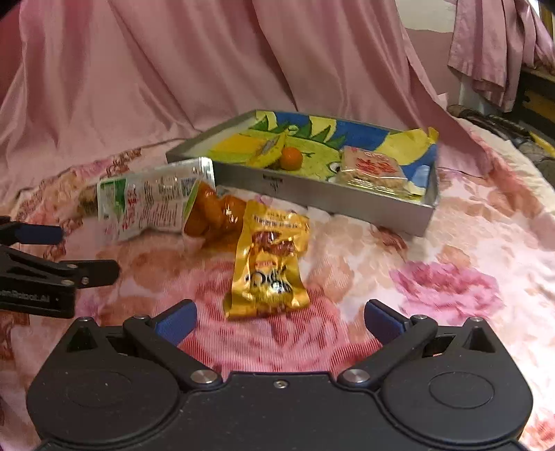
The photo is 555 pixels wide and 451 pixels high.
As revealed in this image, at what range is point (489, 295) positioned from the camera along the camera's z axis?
0.181 m

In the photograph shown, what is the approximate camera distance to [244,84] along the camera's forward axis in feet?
1.591

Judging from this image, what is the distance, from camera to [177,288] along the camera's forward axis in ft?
0.668

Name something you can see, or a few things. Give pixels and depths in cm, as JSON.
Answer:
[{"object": "grey tray", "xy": [347, 205], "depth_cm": 25.1}, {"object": "gold snack packet", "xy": [269, 258], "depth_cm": 20.5}, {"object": "noodle block", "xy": [373, 168], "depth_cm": 26.9}, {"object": "floral bedspread", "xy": [447, 288], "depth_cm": 19.6}]

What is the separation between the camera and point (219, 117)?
51.4 cm

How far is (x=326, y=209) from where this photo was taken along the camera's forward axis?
26.7cm

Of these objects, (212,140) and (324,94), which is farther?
(324,94)

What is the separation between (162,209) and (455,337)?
292 mm

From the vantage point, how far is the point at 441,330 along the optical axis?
77mm

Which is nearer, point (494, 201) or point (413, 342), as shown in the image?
point (413, 342)

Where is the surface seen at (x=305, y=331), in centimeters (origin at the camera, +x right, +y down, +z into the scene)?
(1.8, 6.6, 17.6)

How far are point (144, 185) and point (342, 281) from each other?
24.6 cm

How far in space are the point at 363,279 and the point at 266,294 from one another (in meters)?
0.081

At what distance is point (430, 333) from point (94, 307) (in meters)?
0.246

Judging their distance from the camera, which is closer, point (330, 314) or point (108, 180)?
point (330, 314)

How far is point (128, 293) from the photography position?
19.7 cm

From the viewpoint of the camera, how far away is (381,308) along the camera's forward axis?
10.8 cm

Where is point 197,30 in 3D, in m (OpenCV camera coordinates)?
(-0.172, -0.429, 0.383)
